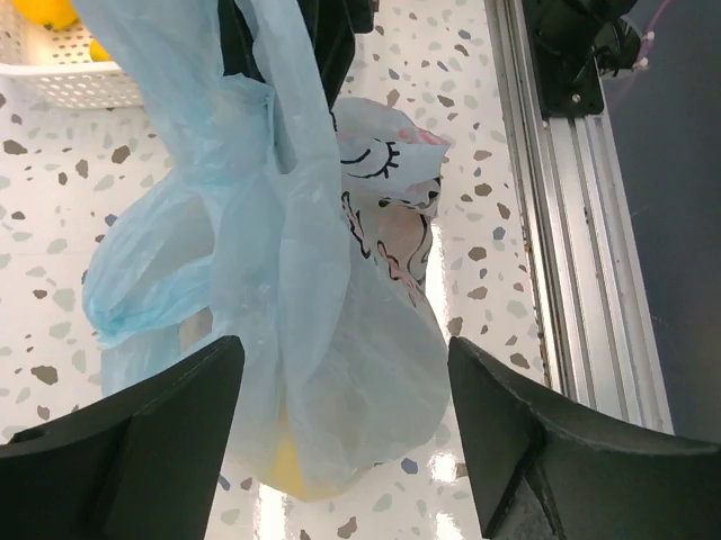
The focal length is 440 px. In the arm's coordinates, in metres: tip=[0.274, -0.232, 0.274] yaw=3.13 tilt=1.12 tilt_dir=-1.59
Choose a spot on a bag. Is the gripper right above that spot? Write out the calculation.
Bag: at (338, 293)
Where the gripper would land: (346, 380)
Error right in the picture ≈ -0.003 m
Error up in the picture ≈ 0.022 m
Picture right, in the arm's axes = (cos(yaw), sin(yaw)) = (cos(3.13), sin(3.13)) = (-1.000, 0.012)
Picture up, in the arm's axes = (-sin(yaw), cos(yaw)) = (-0.012, -1.000)
Move = error right × picture right + error up × picture up = -0.003 × (-1.000, 0.012) + 0.022 × (-0.012, -1.000) = (0.003, -0.022) m
Goal = tip + move = (0.274, -0.232) + (0.003, -0.022) = (0.277, -0.254) m
Distance to move = √(0.003² + (-0.022)²) = 0.022 m
Lined up (within 0.02 m)? 0.022 ≥ 0.02, so no
